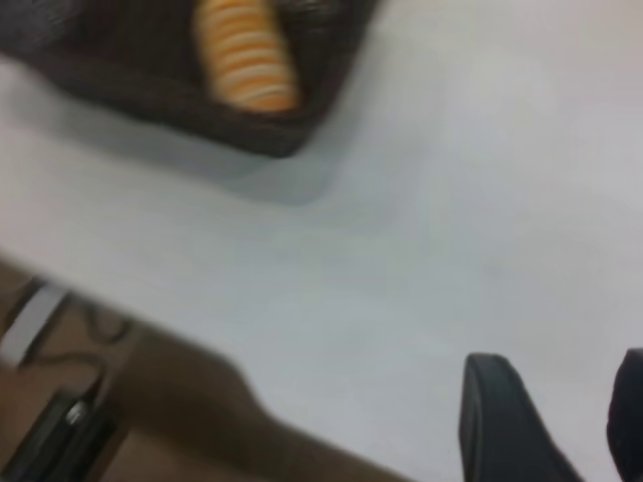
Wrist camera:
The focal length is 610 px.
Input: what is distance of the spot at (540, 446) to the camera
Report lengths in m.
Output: Depth: 0.091 m.
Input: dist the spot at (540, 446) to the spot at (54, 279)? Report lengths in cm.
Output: It's about 43.3 cm.
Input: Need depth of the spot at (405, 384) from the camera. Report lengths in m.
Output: 0.422 m, roughly.
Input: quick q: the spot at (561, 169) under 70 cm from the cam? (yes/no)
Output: yes
